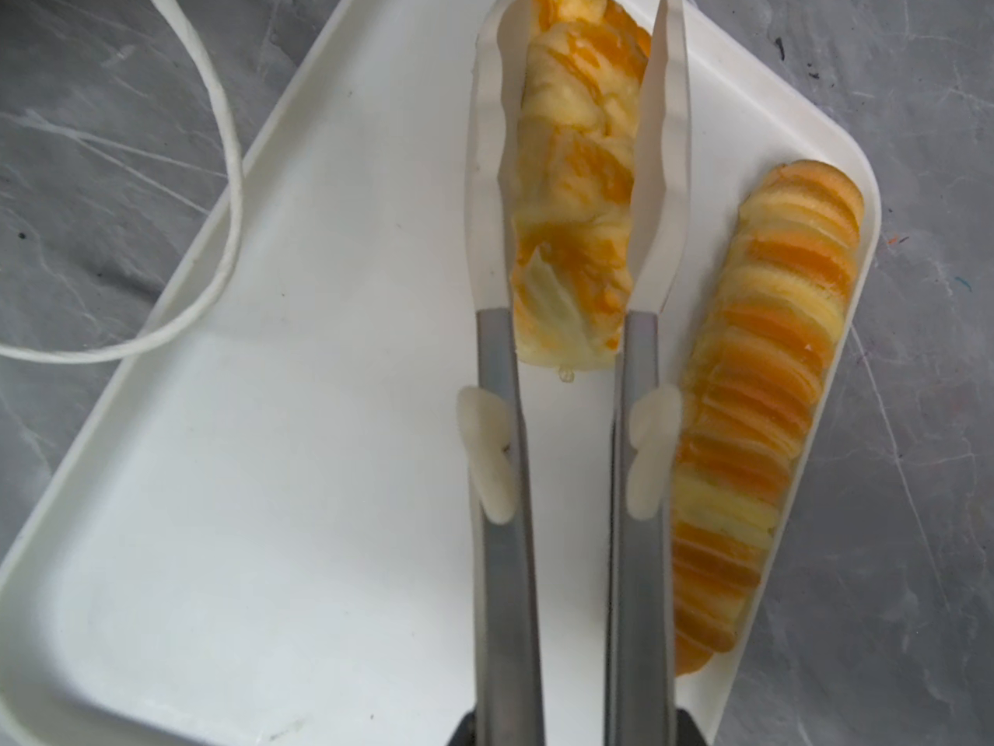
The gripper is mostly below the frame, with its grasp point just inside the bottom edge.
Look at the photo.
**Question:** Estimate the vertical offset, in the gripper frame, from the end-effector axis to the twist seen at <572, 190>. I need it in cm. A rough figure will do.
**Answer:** The up/down offset of the twist seen at <572, 190> from the tool axis, in the tool frame, is 8 centimeters up.

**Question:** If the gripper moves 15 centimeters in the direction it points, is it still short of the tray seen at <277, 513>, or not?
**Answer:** No

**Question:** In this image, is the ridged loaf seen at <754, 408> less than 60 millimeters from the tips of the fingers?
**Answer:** No

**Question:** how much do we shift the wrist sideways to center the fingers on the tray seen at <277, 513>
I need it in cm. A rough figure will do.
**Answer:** In the left-right direction, the tray seen at <277, 513> is displaced from the claw by 9 centimeters to the left.

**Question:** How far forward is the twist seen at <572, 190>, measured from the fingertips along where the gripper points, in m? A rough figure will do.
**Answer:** In the gripper's forward direction, the gap from the tips to the twist seen at <572, 190> measures 0.09 meters.

